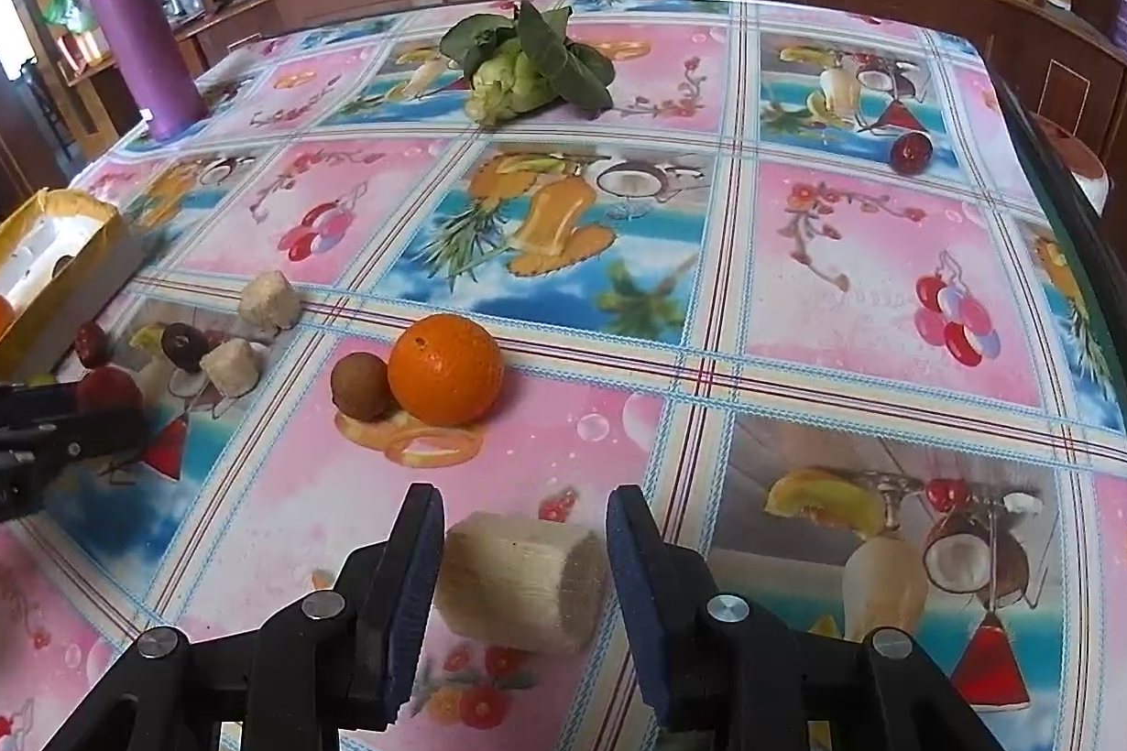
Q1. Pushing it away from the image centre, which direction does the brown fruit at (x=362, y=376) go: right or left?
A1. left

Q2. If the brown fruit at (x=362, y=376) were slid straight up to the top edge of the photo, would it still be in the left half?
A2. yes

